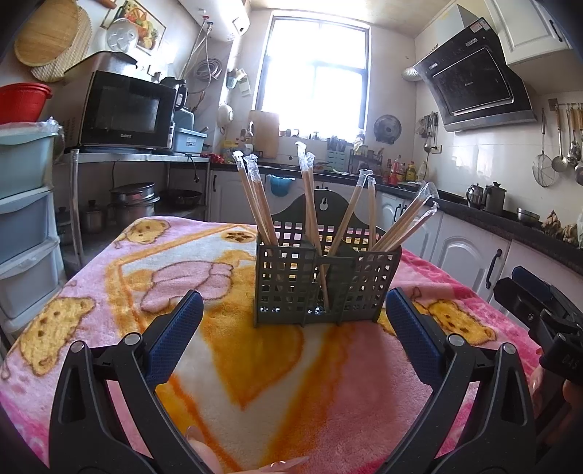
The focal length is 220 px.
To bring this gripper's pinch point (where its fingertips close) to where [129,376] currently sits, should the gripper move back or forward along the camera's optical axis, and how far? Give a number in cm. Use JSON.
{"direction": "back", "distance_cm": 8.7}

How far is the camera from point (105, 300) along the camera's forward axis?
0.225m

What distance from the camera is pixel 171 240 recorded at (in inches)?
18.70

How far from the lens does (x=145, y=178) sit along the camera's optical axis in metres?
1.278

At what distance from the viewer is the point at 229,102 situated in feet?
6.192

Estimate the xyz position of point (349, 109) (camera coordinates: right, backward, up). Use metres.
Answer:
(0.604, -2.024, 1.266)

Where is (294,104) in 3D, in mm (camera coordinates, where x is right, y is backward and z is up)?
(42, -2031, 1309)

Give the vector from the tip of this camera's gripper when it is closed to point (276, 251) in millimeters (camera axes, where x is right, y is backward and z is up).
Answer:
(-14, -101, 15)

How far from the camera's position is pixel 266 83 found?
1.985 metres

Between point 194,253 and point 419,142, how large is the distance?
7.357 ft

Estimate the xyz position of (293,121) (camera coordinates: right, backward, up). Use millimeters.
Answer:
(23, -2068, 1109)

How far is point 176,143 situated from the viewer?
44.00 inches

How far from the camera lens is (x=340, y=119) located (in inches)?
80.61

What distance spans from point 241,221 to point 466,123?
1.829m

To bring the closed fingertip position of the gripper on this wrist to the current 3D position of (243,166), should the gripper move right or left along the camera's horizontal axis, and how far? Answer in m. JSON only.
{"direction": "left", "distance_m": 0.042}

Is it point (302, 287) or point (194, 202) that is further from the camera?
point (194, 202)

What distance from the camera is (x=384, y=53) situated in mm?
1732

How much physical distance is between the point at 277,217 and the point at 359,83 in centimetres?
240.4

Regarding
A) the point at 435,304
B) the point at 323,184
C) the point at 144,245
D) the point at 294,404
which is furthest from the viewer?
the point at 323,184

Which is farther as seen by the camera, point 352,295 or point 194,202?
point 194,202

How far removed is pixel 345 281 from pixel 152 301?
0.255 m

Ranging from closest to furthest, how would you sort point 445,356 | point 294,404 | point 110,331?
point 445,356, point 294,404, point 110,331

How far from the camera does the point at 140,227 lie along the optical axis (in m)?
0.504

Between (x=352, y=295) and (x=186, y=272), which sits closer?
(x=352, y=295)

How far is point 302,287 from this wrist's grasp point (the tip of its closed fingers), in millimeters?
124

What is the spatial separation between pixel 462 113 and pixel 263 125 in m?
1.728

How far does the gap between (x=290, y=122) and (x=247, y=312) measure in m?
2.159
